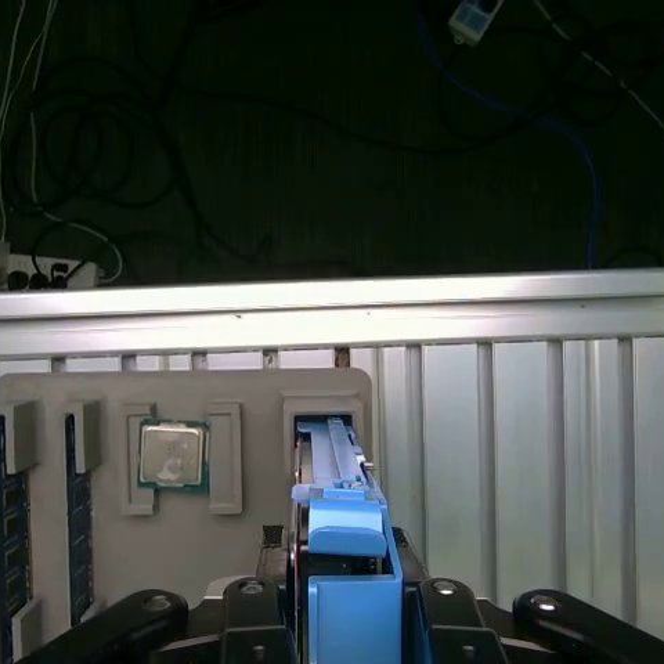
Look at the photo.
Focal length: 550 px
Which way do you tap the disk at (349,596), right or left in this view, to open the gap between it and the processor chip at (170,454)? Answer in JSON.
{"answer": "right"}
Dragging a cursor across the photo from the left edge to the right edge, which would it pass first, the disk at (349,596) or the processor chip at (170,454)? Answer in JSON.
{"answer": "the processor chip"}
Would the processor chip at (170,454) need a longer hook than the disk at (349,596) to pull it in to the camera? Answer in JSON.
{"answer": "yes"}
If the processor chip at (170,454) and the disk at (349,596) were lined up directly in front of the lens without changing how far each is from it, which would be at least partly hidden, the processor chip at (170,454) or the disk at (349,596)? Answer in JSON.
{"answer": "the processor chip"}
